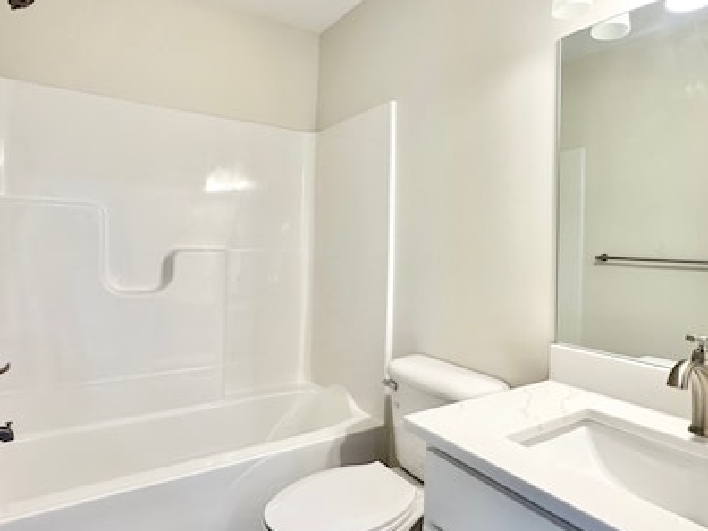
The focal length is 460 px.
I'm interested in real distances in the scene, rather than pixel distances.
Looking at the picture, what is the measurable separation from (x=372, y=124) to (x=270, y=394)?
145 centimetres

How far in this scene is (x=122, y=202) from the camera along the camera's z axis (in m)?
2.14

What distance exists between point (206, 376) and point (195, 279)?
0.47m

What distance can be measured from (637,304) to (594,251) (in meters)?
0.18

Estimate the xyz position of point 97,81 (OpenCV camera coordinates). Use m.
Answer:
(-1.14, -0.83, 2.10)

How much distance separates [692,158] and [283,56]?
208 cm

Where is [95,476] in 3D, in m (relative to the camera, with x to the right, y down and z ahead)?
(-1.06, 0.86, 2.06)

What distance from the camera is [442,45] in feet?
5.69

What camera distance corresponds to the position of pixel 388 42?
2.04m

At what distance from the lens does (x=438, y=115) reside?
1755mm

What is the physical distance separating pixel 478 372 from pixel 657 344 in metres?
0.59

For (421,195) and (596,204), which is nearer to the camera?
(596,204)

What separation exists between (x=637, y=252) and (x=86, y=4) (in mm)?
2393

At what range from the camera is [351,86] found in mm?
2321

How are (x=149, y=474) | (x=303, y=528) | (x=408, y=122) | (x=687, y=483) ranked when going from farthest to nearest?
(x=408, y=122) → (x=149, y=474) → (x=303, y=528) → (x=687, y=483)

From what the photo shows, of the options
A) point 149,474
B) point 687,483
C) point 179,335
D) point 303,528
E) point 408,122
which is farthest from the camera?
point 179,335

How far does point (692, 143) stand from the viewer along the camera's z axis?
1.08 m

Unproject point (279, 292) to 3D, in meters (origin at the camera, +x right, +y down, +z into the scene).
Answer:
(-0.39, 0.13, 2.54)

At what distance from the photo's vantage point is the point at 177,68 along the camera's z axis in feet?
7.43

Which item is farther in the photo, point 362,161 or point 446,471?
point 362,161

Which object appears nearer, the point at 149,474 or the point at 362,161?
the point at 149,474

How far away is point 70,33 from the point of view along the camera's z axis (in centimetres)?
204

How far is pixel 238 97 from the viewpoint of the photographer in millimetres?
2422
